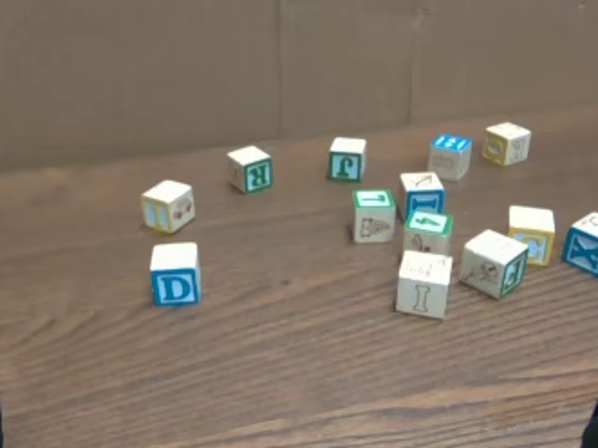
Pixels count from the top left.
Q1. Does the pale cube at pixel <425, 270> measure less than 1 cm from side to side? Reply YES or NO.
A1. NO.

